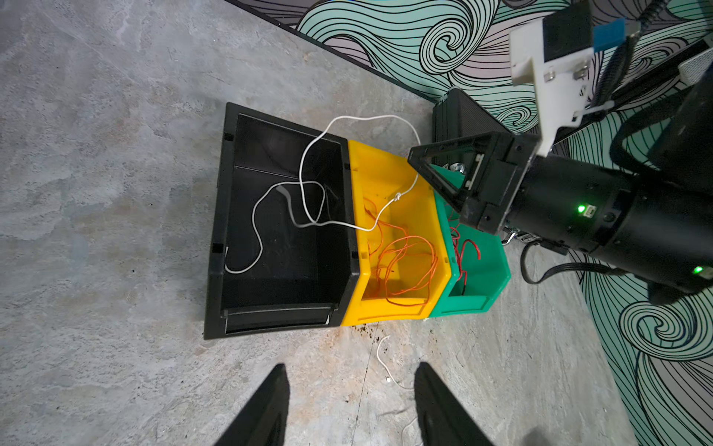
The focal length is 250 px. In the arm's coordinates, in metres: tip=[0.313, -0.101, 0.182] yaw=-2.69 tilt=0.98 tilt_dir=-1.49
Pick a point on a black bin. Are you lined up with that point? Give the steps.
Black bin: pixel (293, 291)
Going straight down, the gripper lands at: (260, 359)
Gap right in the picture ≈ 0.025 m
Gap up in the picture ≈ 0.060 m
Picture right, in the arm's axes = (cos(yaw), sin(yaw)) = (cos(-2.69), sin(-2.69)) = (-0.900, -0.436)
Picture up, in the arm's axes = (-sin(yaw), cos(yaw)) = (0.436, -0.900)
Move = gap right × picture right + gap up × picture up = 0.025 × (-0.900, -0.436) + 0.060 × (0.436, -0.900) = (0.004, -0.065) m
Target = tip + move = (0.313, -0.101) + (0.004, -0.065) = (0.317, -0.166) m
Length of the move = √(0.004² + (-0.065)²) = 0.065 m
Lined up (within 0.02 m)? 0.065 ≥ 0.02, so no
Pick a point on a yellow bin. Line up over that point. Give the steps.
Yellow bin: pixel (382, 172)
Going straight down, the gripper lands at: (260, 359)
Gap right in the picture ≈ 0.113 m
Gap up in the picture ≈ 0.199 m
Picture right, in the arm's axes = (cos(yaw), sin(yaw)) = (cos(-2.69), sin(-2.69)) = (-0.900, -0.436)
Picture up, in the arm's axes = (-sin(yaw), cos(yaw)) = (0.436, -0.900)
Move = gap right × picture right + gap up × picture up = 0.113 × (-0.900, -0.436) + 0.199 × (0.436, -0.900) = (-0.015, -0.228) m
Target = tip + move = (0.313, -0.101) + (-0.015, -0.228) = (0.298, -0.329) m
Length of the move = √((-0.015)² + (-0.228)²) = 0.228 m
Lined up already (within 0.02 m)? 0.228 ≥ 0.02, so no
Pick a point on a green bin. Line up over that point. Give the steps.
Green bin: pixel (488, 271)
Going straight down, the gripper lands at: (260, 359)
Gap right in the picture ≈ 0.297 m
Gap up in the picture ≈ 0.101 m
Picture right, in the arm's axes = (cos(yaw), sin(yaw)) = (cos(-2.69), sin(-2.69)) = (-0.900, -0.436)
Picture up, in the arm's axes = (-sin(yaw), cos(yaw)) = (0.436, -0.900)
Move = gap right × picture right + gap up × picture up = 0.297 × (-0.900, -0.436) + 0.101 × (0.436, -0.900) = (-0.223, -0.220) m
Target = tip + move = (0.313, -0.101) + (-0.223, -0.220) = (0.090, -0.321) m
Length of the move = √((-0.223)² + (-0.220)²) = 0.313 m
Lined up already (within 0.02 m)? 0.313 ≥ 0.02, so no
